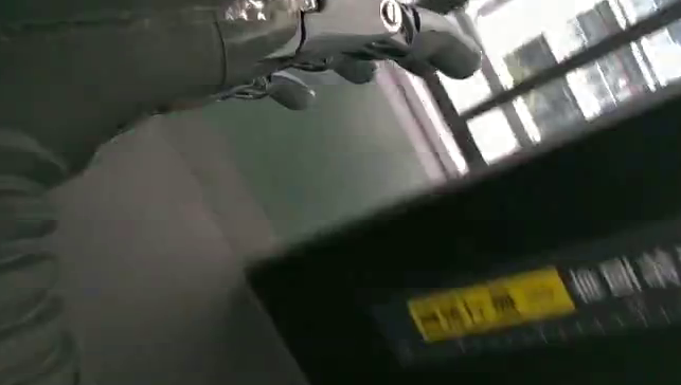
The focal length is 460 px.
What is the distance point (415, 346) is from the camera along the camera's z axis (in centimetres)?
27.6

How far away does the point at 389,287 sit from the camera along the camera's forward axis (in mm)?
272

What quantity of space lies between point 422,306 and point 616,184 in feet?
0.413

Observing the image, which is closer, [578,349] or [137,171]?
[578,349]

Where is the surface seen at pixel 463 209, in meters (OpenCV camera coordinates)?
(0.064, 0.009, 0.230)

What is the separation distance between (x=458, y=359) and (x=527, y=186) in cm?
11.6

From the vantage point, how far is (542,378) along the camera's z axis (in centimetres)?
23.7

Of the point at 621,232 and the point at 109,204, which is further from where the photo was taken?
the point at 109,204

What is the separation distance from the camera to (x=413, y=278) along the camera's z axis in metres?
0.260

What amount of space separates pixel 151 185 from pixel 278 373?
162 millimetres

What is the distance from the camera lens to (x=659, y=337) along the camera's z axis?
0.650 feet

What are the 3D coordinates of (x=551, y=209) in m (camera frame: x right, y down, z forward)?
(0.099, 0.008, 0.206)

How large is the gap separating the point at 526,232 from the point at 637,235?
4.7 cm

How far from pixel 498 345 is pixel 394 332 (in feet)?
0.212

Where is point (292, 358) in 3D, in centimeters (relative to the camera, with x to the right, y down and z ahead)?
(-3.6, 12.6, 34.9)

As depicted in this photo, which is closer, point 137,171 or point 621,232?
point 621,232

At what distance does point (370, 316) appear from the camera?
28.8 cm

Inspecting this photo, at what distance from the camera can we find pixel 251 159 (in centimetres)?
39.9

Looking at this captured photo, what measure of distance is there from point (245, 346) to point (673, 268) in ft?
0.865

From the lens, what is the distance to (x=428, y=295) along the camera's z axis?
0.259 meters

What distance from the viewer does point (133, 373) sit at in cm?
26.6
